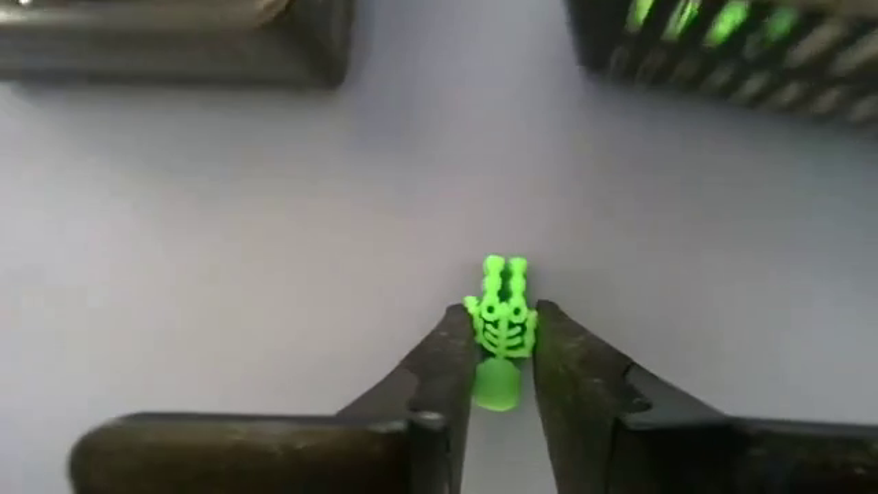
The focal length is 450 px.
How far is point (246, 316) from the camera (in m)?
0.124
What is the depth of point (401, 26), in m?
0.125
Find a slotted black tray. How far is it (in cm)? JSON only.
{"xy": [773, 55], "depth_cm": 8.9}
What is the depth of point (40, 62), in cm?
12.8
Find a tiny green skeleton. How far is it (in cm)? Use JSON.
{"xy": [504, 320], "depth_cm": 10.0}
